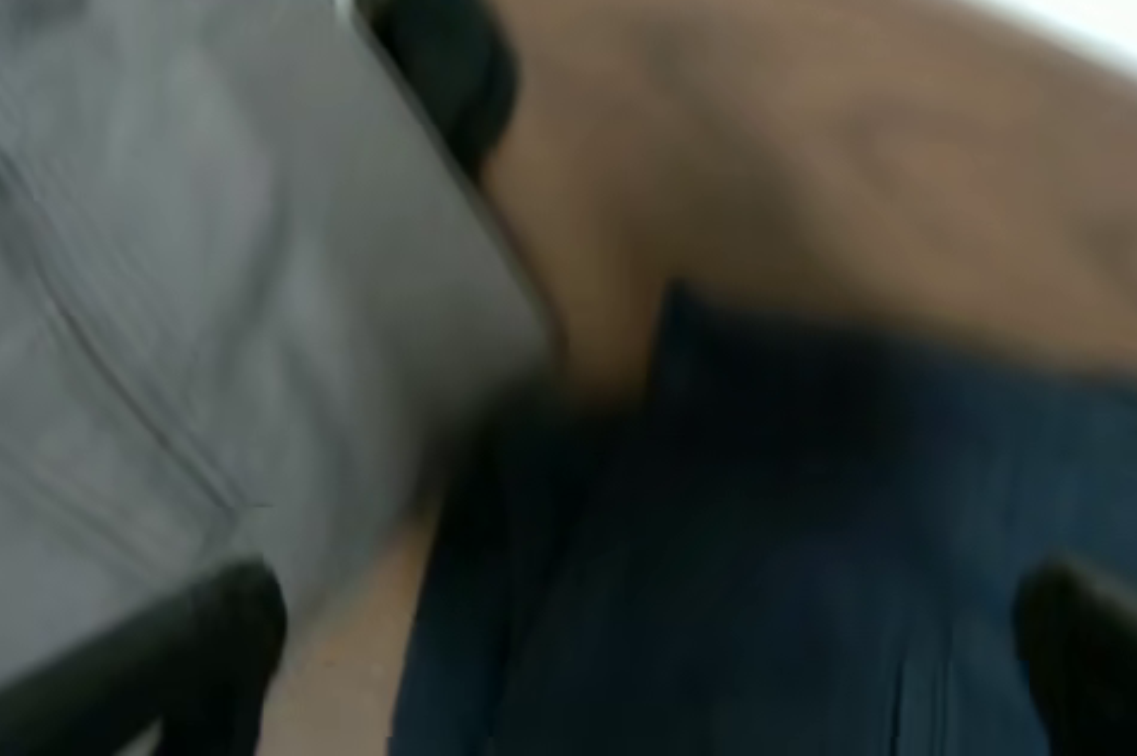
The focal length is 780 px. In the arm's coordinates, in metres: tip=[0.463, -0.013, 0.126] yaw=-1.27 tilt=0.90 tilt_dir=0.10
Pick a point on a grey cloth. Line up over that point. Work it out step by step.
Grey cloth: pixel (120, 276)
Going straight down, the gripper lands at: (528, 636)
Gap right in the picture: about -0.108 m
Gap up in the picture: about 0.077 m
Picture right, in the arm's axes = (cos(yaw), sin(yaw)) = (cos(-1.27), sin(-1.27)) = (0.296, -0.955)
Picture up, in the arm's axes = (-sin(yaw), cos(yaw)) = (0.955, 0.296)
Move = gap right * picture right + gap up * picture up = -0.108 * (0.296, -0.955) + 0.077 * (0.955, 0.296) = (0.042, 0.126) m
Goal = tip + move = (0.463, -0.013) + (0.042, 0.126) = (0.505, 0.113) m
Length of the move = sqrt(0.042^2 + 0.126^2) = 0.133 m
Lined up before moving (within 0.02 m)? 0.133 >= 0.02, so no
